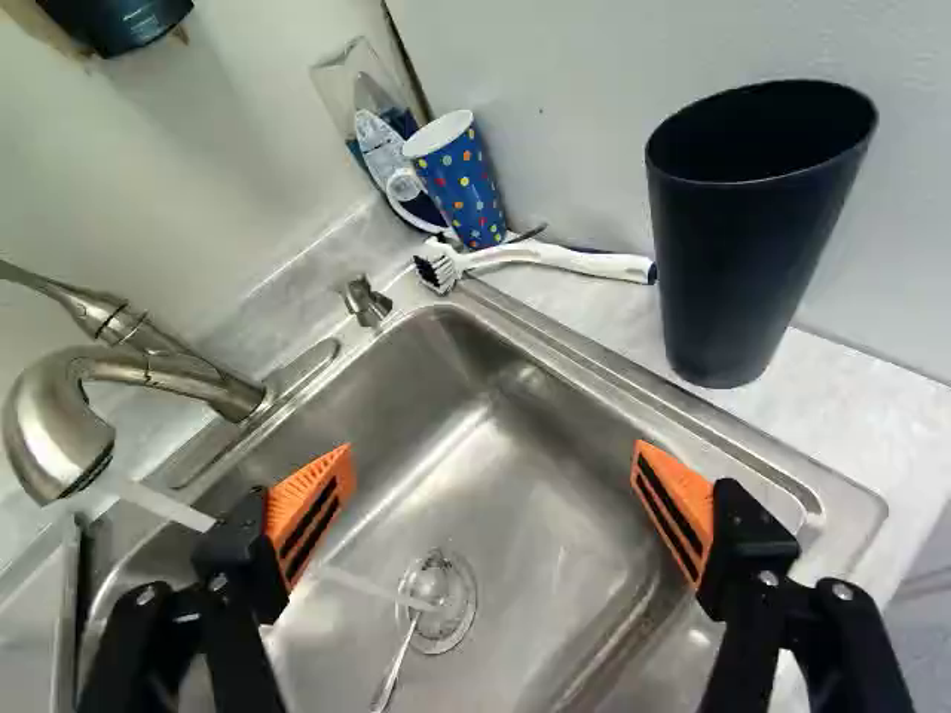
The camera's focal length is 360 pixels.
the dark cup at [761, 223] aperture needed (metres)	0.092
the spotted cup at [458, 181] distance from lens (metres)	0.395
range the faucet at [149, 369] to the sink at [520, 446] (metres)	0.419
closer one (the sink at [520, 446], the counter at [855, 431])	counter
